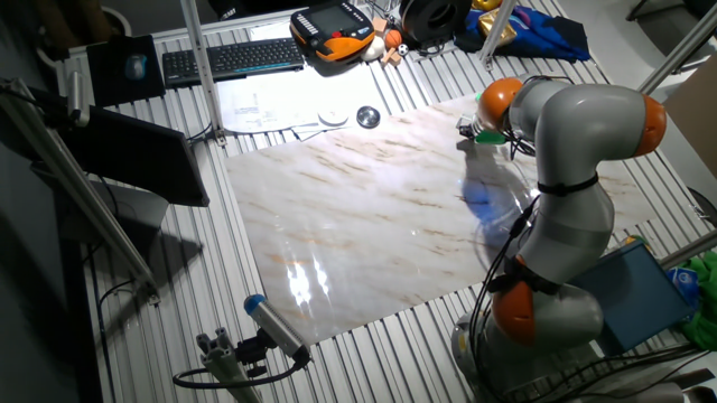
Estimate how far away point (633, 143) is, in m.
0.852
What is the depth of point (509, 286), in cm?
98.0
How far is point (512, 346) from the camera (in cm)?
99.8
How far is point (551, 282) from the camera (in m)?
0.941
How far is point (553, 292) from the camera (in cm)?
94.8
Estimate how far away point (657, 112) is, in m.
0.852
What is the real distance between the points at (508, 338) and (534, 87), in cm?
51.3
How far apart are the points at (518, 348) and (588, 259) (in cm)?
22.3
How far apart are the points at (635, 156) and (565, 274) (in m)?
0.242
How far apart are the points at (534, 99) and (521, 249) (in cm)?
30.6
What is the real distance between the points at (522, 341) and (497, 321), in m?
0.059
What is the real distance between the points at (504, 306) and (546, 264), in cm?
11.4
